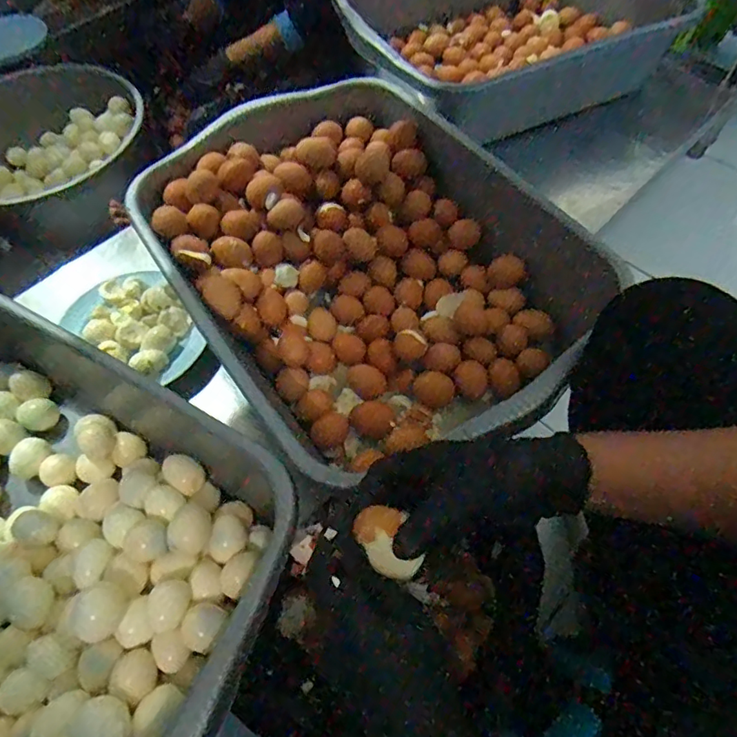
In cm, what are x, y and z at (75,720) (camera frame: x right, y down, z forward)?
(-26.2, 31.4, 45.8)

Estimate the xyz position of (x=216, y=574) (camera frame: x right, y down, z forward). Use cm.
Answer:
(-15.5, 21.0, 52.3)

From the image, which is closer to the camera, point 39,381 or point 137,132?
point 39,381

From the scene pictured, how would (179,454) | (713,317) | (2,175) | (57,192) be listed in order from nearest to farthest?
(713,317)
(179,454)
(57,192)
(2,175)

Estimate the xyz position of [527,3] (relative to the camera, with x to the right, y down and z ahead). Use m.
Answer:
(0.357, -0.818, 1.150)

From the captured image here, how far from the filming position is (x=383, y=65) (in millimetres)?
874

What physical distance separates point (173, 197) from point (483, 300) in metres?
0.456

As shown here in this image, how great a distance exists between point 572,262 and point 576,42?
70.3 centimetres

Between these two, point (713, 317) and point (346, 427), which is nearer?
point (713, 317)

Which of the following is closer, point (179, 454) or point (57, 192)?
point (179, 454)

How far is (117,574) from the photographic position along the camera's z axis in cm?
51.9

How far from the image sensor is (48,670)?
0.503 meters

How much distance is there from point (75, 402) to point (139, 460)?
0.164m

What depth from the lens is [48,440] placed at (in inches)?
26.53

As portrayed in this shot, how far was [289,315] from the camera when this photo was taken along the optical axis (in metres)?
0.700

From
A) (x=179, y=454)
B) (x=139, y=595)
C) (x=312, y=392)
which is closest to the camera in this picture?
(x=139, y=595)

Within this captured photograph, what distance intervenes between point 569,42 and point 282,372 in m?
0.961

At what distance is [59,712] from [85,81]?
1260 millimetres

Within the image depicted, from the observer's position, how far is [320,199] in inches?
29.91

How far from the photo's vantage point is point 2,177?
114.3 centimetres

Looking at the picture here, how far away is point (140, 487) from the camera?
583 millimetres

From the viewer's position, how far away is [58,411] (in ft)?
2.245

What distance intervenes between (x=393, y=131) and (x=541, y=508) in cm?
60.7
